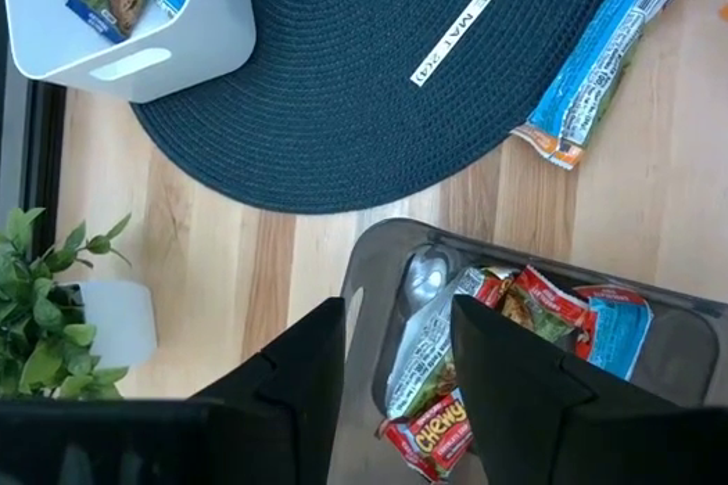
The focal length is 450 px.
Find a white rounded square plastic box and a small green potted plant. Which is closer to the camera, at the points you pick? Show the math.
White rounded square plastic box: at (185, 49), depth: about 28.4 cm
Small green potted plant: at (3, 331), depth: about 24.0 cm
Compare the depths: 24.0 < 28.4
Closer to the camera: small green potted plant
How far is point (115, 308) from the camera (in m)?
0.31
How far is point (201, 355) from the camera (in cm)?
33.4
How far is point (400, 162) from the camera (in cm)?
28.9
